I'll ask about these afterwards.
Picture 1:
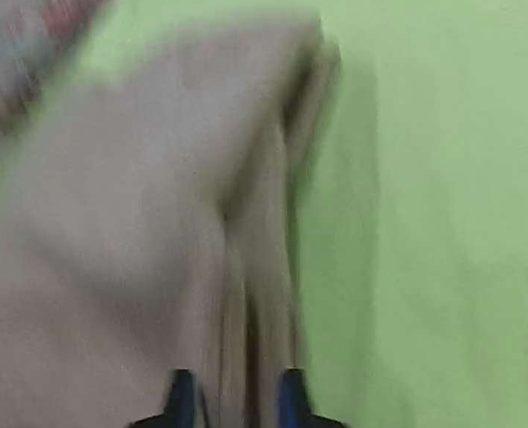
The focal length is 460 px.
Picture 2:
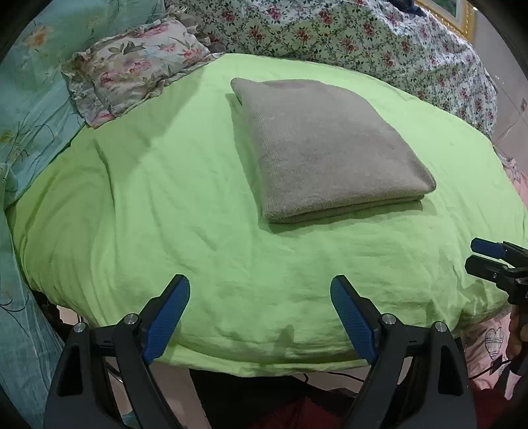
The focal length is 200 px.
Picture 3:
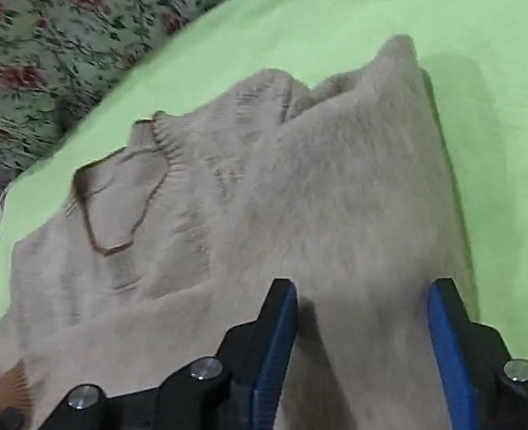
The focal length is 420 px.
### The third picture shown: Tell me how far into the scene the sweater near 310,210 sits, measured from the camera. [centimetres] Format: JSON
{"result_cm": 14.7}

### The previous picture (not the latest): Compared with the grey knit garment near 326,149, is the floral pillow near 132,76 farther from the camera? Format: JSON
{"result": true}

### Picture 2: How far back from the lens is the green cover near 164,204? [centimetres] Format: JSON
{"result_cm": 20.4}

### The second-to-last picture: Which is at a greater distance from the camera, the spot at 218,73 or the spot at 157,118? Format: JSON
{"result": "spot at 218,73"}

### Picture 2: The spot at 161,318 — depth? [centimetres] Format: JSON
{"result_cm": 7.6}

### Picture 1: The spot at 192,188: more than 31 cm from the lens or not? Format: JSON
{"result": false}

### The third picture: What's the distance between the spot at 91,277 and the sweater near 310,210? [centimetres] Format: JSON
{"result_cm": 21.1}

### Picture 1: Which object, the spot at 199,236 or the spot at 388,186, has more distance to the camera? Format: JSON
{"result": "spot at 388,186"}

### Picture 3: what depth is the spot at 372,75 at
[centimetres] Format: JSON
{"result_cm": 15.4}

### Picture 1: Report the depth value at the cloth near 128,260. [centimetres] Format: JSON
{"result_cm": 17.5}

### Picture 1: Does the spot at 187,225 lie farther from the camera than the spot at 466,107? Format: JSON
{"result": false}

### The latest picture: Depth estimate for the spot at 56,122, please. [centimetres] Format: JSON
{"result_cm": 45.9}

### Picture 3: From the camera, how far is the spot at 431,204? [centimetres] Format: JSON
{"result_cm": 12.3}

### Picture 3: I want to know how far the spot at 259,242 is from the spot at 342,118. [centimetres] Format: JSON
{"result_cm": 5.6}

